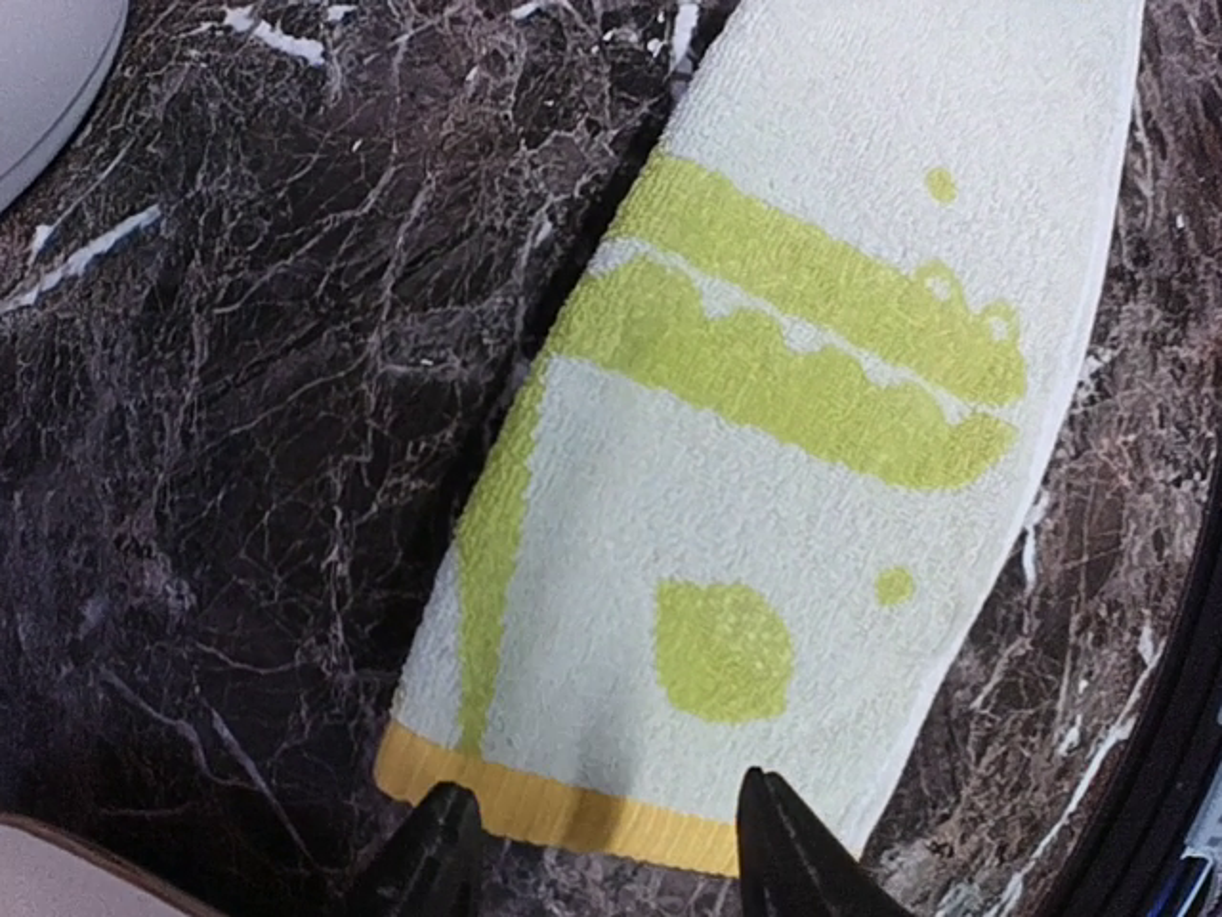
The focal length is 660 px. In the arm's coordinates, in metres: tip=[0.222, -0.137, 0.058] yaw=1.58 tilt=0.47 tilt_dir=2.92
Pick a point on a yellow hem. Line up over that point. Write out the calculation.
Yellow hem: pixel (524, 807)
Spot straight below the gripper: (591, 737)
Error right in the image ≈ -0.014 m
Error up in the image ≈ -0.015 m
Image right, in the arm's axes = (cos(yaw), sin(yaw)) = (cos(1.58), sin(1.58)) = (-0.009, 1.000)
Image up, in the arm's axes = (-sin(yaw), cos(yaw)) = (-1.000, -0.009)
Move = error right · image right + error up · image up = -0.014 · (-0.009, 1.000) + (-0.015) · (-1.000, -0.009) = (0.015, -0.014) m
New position = tip + move = (0.222, -0.137) + (0.015, -0.014) = (0.237, -0.151) m
Distance to move = √(0.015² + (-0.014)²) = 0.021 m
Lined up before the move (within 0.02 m)? 0.021 ≥ 0.02, so no
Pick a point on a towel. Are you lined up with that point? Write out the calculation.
Towel: pixel (739, 526)
Spot straight below the gripper: (591, 737)
Error right in the image ≈ 0.030 m
Error up in the image ≈ 0.042 m
Image right, in the arm's axes = (cos(yaw), sin(yaw)) = (cos(1.58), sin(1.58)) = (-0.009, 1.000)
Image up, in the arm's axes = (-sin(yaw), cos(yaw)) = (-1.000, -0.009)
Move = error right · image right + error up · image up = 0.030 · (-0.009, 1.000) + 0.042 · (-1.000, -0.009) = (-0.042, 0.030) m
New position = tip + move = (0.222, -0.137) + (-0.042, 0.030) = (0.180, -0.107) m
Distance to move = √((-0.042)² + 0.030²) = 0.052 m
Lined up (within 0.02 m)? 0.052 ≥ 0.02, so no
